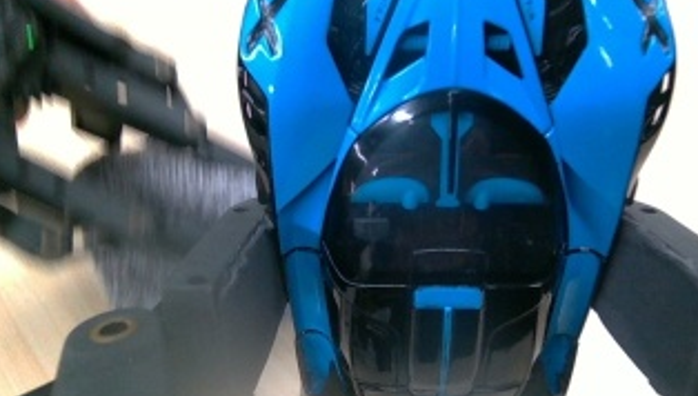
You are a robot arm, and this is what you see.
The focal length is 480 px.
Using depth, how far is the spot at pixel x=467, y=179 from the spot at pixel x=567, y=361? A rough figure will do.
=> 4 centimeters
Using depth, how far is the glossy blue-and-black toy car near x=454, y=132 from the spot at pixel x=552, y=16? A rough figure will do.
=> 2 centimeters
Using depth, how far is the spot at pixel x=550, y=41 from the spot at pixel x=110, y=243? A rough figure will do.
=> 14 centimeters
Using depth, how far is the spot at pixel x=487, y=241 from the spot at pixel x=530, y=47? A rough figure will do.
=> 3 centimeters
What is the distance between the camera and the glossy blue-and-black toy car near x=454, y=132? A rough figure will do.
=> 7 centimeters
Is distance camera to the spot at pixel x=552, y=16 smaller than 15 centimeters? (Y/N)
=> Y
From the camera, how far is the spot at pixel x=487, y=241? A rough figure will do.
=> 7 centimeters
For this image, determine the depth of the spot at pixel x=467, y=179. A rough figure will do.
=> 7 centimeters
